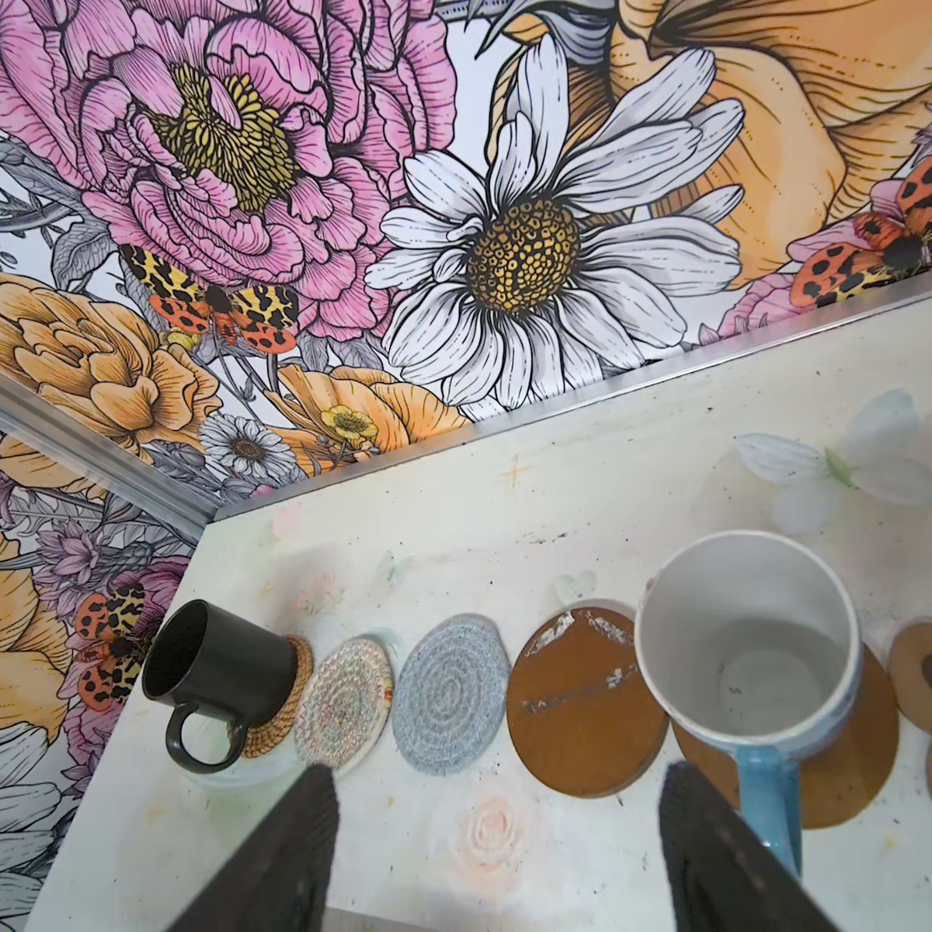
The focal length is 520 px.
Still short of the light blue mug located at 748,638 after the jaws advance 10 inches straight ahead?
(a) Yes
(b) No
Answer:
b
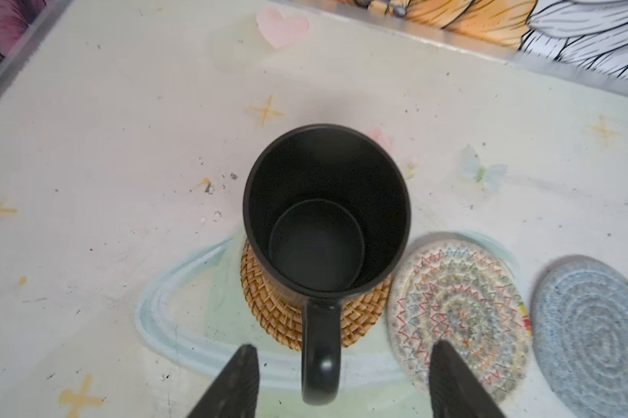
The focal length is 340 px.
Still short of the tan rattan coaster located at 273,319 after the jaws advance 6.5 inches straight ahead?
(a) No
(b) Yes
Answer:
a
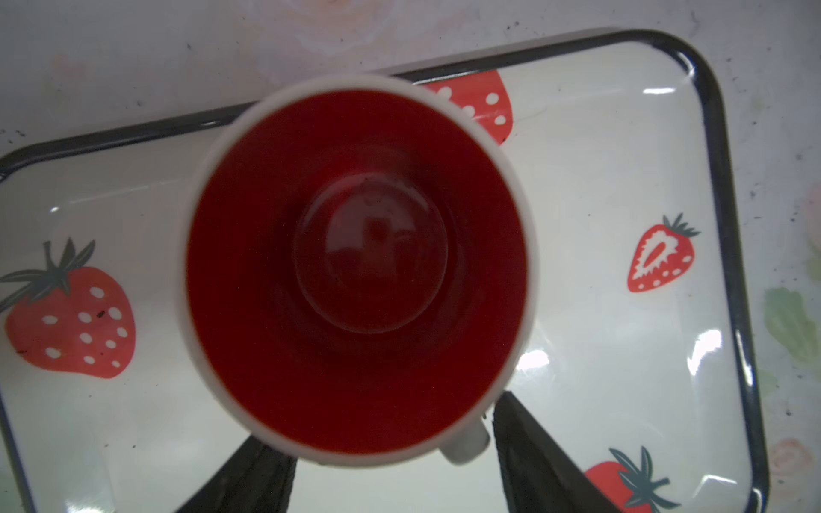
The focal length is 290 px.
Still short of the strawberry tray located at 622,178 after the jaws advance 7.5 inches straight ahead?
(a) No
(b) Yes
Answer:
a
